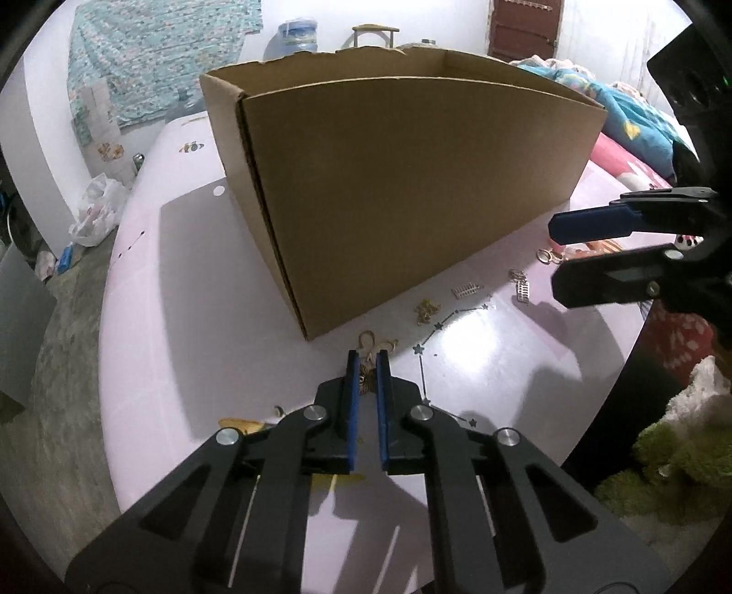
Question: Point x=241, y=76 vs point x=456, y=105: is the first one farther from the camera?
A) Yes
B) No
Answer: A

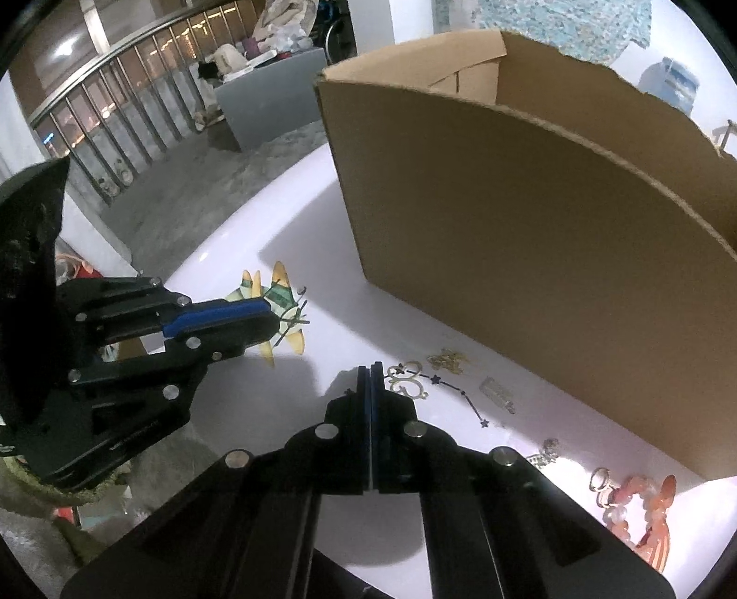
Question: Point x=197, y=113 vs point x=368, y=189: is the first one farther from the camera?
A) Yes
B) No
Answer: A

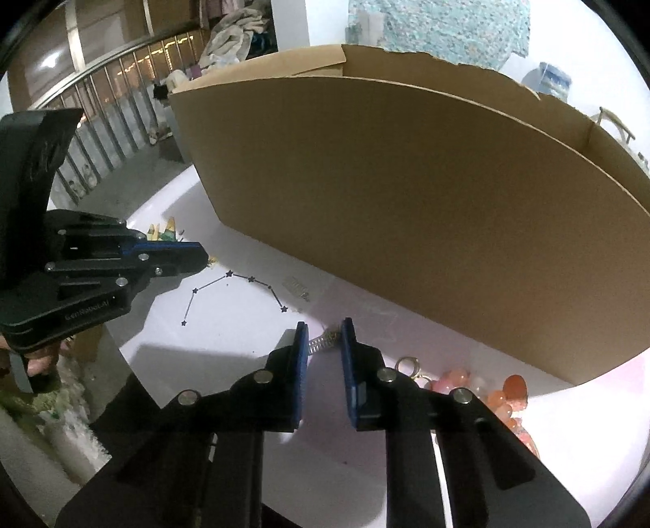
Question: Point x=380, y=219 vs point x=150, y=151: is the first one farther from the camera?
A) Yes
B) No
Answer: B

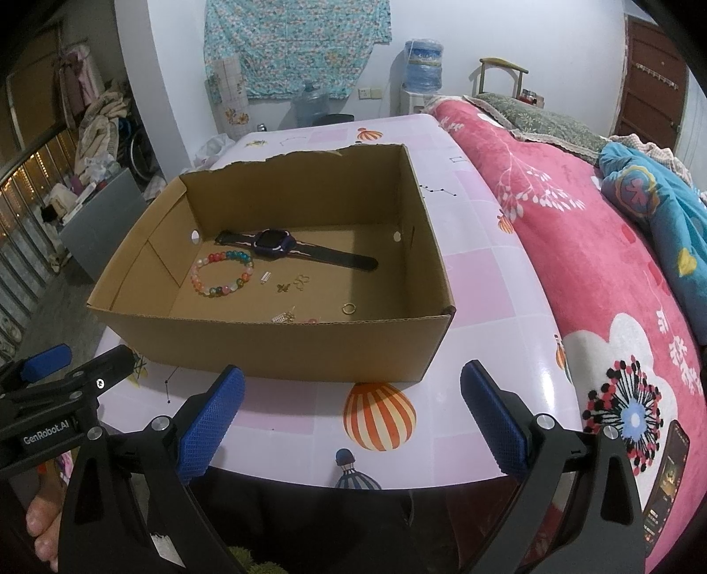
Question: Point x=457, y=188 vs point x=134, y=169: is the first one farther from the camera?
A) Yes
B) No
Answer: B

